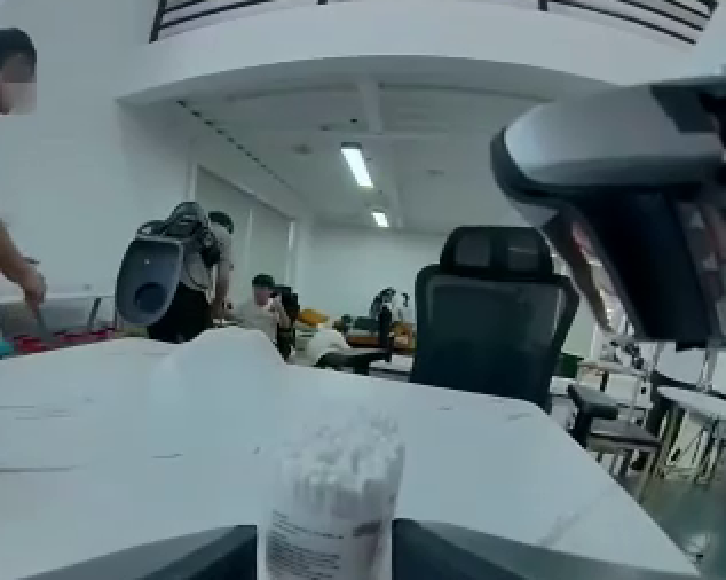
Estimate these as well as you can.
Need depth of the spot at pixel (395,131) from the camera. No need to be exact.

Looks like 138 inches.

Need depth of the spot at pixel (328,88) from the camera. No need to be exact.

Looks like 110 inches.

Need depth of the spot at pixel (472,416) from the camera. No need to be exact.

Looks like 15 inches.

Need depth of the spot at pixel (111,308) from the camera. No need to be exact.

Looks like 87 inches.

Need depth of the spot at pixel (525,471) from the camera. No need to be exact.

Looks like 10 inches.

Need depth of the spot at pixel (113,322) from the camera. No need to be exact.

Looks like 87 inches.

